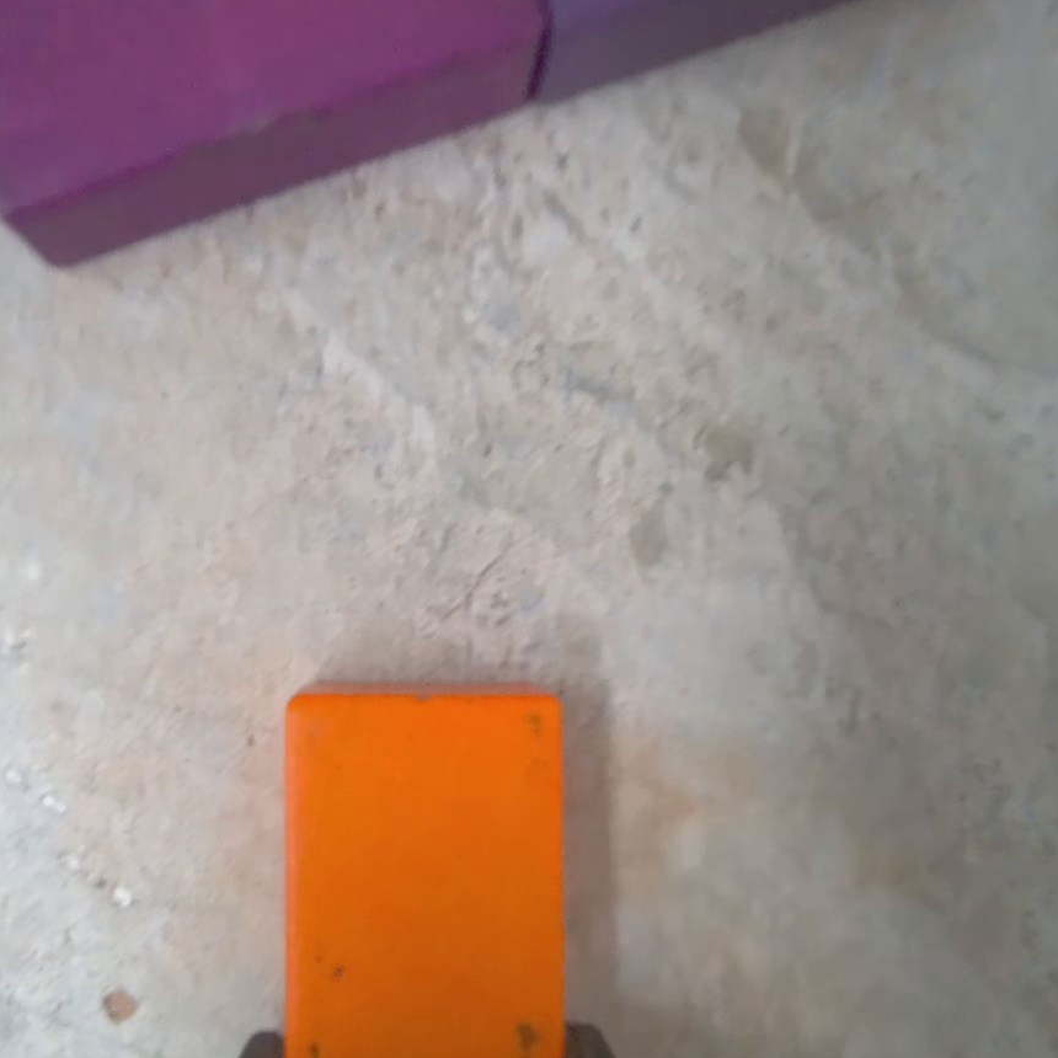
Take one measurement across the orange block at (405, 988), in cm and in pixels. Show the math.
Real span ≈ 2.8 cm
Edges: (287, 988), (564, 988)
Span in pixels = 564 - 287 = 277 px
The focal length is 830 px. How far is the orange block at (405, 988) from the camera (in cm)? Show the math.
Depth = focal length × real span / span in pixels = 830 × 2.8 / 277 = 8.4 cm
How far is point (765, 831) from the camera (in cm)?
10.3
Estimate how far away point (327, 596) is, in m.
0.101
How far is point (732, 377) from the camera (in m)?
0.103
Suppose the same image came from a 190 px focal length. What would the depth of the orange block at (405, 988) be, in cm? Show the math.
Depth = focal length × real span / span in pixels = 190 × 2.8 / 277 = 1.9 cm
